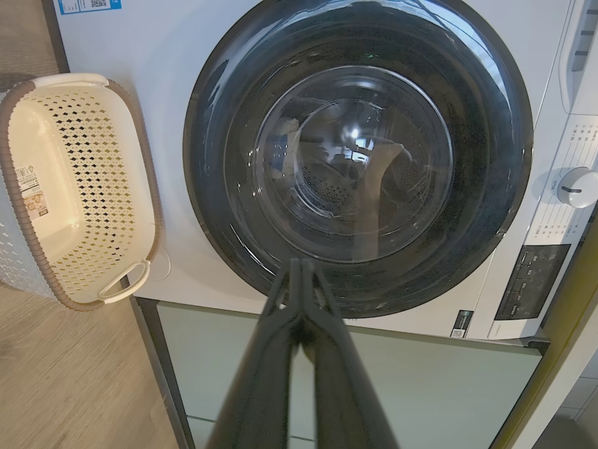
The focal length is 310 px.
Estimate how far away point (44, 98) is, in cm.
43.1
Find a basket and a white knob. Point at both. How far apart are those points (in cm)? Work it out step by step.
Basket: pixel (40, 145), depth ~ 46.4 cm
White knob: pixel (581, 185), depth ~ 40.3 cm
Difference in the image plane ~ 77.3 cm
Depth difference = 46.4 - 40.3 = 6.1 cm
Total distance = sqrt(difference in the image plane**2 + depth difference**2) = sqrt(77.3**2 + 6.1**2) = 77.5 cm
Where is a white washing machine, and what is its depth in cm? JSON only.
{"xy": [349, 114], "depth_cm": 44.7}
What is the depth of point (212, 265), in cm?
58.3
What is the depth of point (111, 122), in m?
0.48
